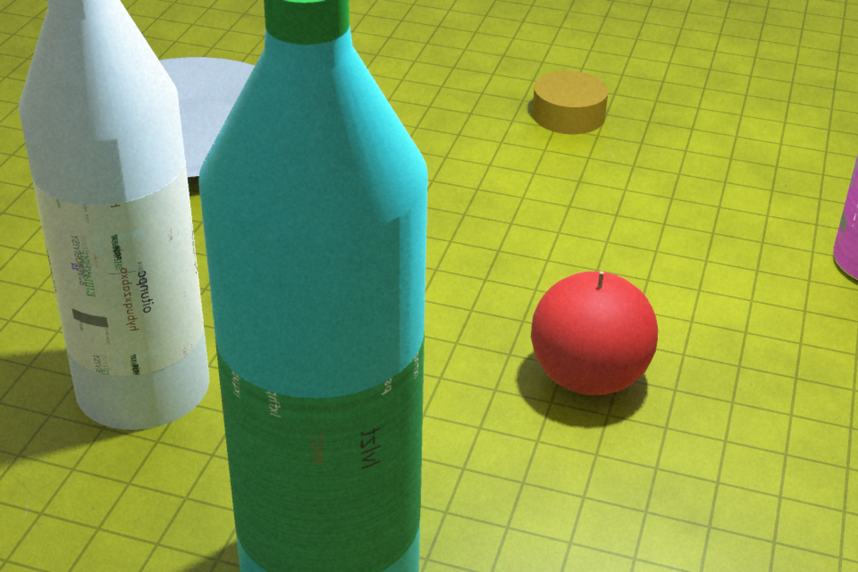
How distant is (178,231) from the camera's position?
66.7 centimetres

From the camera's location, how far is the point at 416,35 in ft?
3.614

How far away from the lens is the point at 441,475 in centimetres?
69.9

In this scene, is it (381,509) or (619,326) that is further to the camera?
(619,326)

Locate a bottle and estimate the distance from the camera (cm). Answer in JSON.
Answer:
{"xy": [318, 304], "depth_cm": 48.9}

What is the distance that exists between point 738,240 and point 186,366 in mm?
383

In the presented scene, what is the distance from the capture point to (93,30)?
23.51 inches

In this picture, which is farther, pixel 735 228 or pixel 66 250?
pixel 735 228

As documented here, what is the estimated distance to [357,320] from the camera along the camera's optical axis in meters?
0.499

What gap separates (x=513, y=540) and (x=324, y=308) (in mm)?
227

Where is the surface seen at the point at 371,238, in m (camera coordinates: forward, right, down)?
(0.479, -0.021, -0.018)

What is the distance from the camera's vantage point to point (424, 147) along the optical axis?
961 mm

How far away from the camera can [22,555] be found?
651 mm

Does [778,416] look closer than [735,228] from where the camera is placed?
Yes

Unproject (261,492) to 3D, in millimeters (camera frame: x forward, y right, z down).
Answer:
(562, -72, 89)

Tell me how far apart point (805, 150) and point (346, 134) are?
1.931 ft

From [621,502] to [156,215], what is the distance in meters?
0.281

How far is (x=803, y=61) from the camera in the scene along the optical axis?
107.8cm
